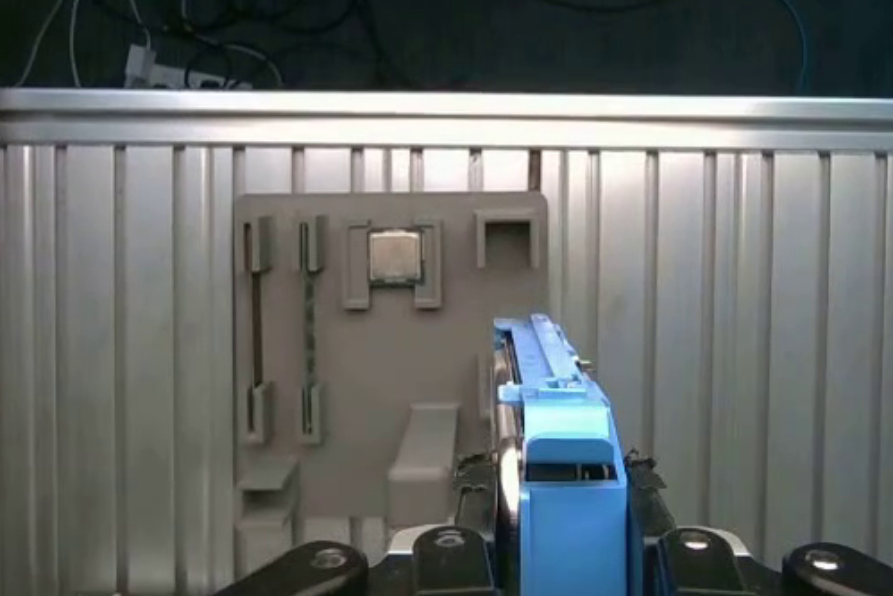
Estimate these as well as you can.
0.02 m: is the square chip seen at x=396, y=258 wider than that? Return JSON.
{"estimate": true}
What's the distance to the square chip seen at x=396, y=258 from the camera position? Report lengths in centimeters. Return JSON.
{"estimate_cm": 45.5}
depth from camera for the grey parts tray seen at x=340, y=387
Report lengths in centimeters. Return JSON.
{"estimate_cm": 46.8}
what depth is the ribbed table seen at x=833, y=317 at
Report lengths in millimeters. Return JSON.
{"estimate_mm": 483}
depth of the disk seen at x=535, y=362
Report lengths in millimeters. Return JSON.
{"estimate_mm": 186}
